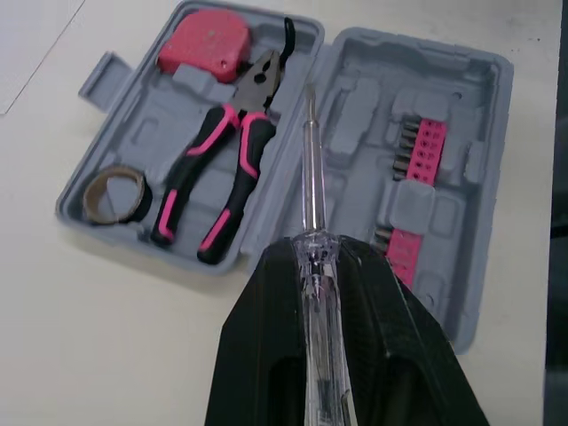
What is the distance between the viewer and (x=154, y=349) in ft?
0.639

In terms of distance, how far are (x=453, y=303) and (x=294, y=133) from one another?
134 mm

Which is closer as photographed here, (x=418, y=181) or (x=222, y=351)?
(x=222, y=351)

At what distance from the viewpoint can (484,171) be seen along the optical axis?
205 mm

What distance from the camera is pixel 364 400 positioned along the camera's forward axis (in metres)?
0.066

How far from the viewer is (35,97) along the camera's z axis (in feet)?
0.889

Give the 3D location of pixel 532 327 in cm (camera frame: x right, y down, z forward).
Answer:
(13.6, 6.2, 18.9)

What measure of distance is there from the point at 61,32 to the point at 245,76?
0.184 metres

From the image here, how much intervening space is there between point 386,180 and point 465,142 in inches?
2.32

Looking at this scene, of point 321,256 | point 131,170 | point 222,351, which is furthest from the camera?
point 131,170

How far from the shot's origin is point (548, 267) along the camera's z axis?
200 millimetres

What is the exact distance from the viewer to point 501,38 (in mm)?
261

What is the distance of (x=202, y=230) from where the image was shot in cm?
20.9

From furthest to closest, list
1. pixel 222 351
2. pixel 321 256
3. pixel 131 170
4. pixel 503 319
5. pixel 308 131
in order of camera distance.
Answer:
pixel 131 170 → pixel 503 319 → pixel 308 131 → pixel 321 256 → pixel 222 351

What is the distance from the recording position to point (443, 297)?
191mm

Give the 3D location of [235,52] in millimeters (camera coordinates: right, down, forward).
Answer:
(-35, -114, 246)

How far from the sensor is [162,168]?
0.221 metres

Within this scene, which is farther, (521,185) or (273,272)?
(521,185)

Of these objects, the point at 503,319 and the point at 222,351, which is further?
the point at 503,319

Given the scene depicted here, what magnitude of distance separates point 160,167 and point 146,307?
8.7 cm

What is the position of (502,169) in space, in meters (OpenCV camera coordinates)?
(0.141, -0.029, 0.223)

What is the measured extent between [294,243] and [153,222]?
14.2 cm

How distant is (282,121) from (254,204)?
0.200ft
